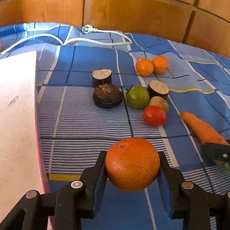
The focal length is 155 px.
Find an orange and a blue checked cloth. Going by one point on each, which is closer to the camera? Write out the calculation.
Orange: at (132, 163), depth ≈ 9.1 cm
Blue checked cloth: at (220, 80), depth ≈ 36.5 cm
Comparison: 9.1 < 36.5
Closer to the camera: orange
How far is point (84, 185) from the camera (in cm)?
7.7
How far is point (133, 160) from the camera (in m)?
0.09
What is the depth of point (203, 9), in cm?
45.7
